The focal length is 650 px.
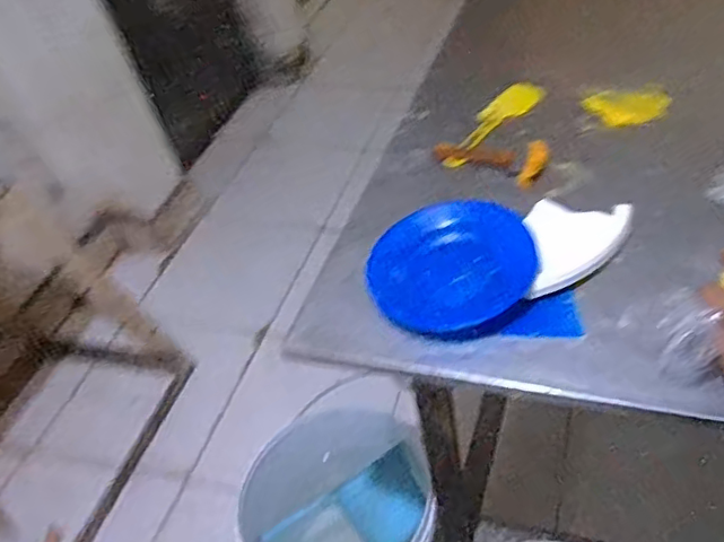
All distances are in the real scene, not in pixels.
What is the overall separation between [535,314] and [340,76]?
6.826ft

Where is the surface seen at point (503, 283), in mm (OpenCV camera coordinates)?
(137, 12, 613)

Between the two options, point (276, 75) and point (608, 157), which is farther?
point (276, 75)

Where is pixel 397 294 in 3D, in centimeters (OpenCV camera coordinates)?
(3.6, 2.1, 62.5)

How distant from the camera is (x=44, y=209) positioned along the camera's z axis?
176.4 centimetres

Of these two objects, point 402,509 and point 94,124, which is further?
point 94,124

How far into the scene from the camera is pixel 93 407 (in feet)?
5.850

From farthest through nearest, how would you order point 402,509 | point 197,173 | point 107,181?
point 197,173 → point 107,181 → point 402,509

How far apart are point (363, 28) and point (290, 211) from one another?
1044mm

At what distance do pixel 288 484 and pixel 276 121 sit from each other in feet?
5.324

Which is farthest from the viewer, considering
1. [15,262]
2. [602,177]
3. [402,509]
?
[15,262]

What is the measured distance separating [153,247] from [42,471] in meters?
0.645

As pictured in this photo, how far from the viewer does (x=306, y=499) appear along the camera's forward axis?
113.1 cm

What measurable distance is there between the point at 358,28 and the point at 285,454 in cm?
185.3

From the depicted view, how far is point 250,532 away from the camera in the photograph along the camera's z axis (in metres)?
1.089

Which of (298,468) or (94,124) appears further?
(94,124)

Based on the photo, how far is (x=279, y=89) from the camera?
2500mm

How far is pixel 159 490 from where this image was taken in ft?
5.046

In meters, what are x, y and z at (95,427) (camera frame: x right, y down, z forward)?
(-0.646, 0.384, 1.770)

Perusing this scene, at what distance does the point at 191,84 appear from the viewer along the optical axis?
2249 mm

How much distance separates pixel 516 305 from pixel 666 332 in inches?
5.43

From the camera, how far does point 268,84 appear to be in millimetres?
2482

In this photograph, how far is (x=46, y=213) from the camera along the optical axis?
5.803ft
